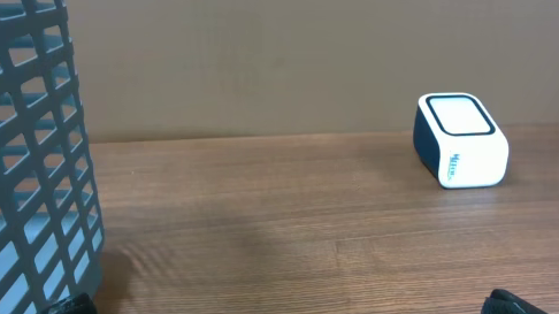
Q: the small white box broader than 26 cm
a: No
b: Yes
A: a: No
